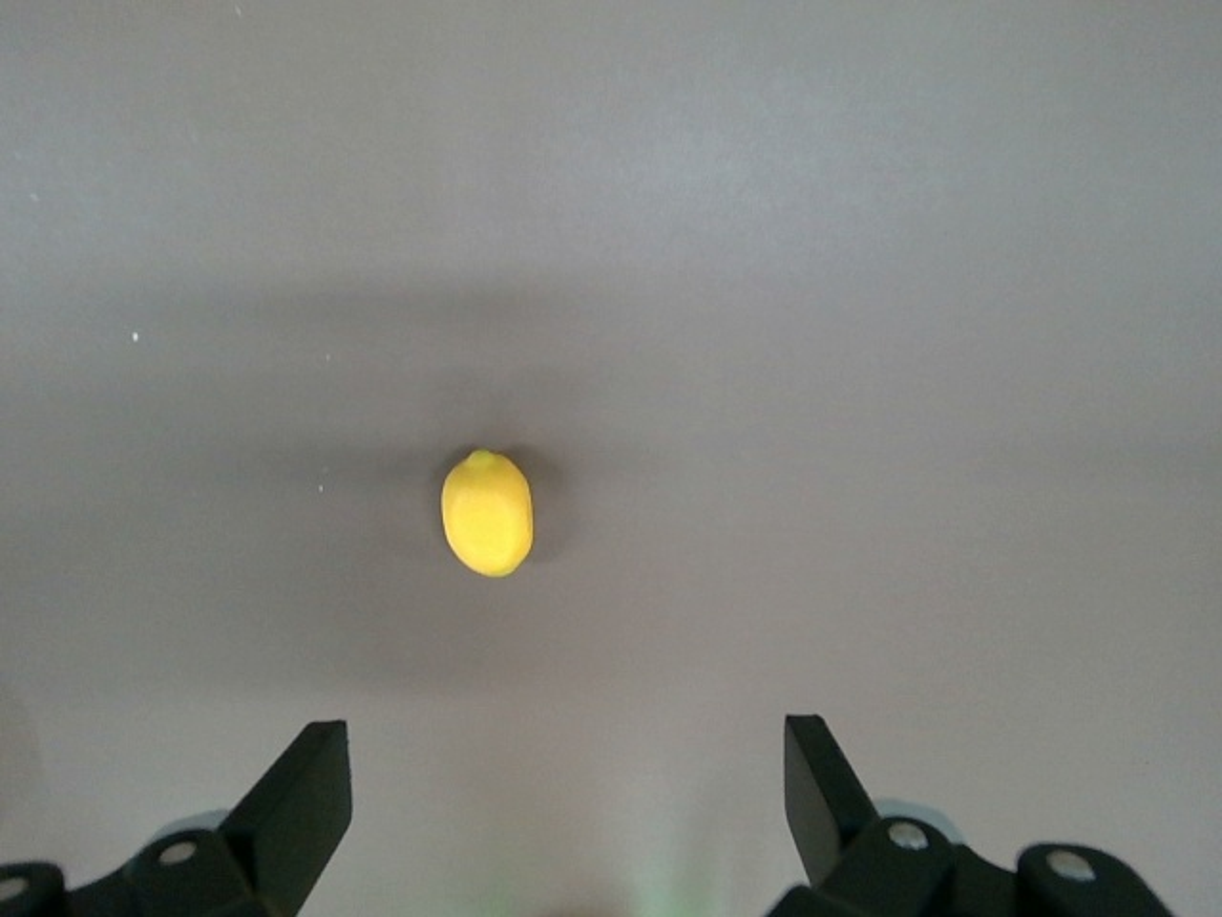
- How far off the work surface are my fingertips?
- roughly 372 millimeters
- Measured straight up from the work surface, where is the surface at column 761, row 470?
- roughly 0 millimeters
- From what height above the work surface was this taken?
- roughly 510 millimeters
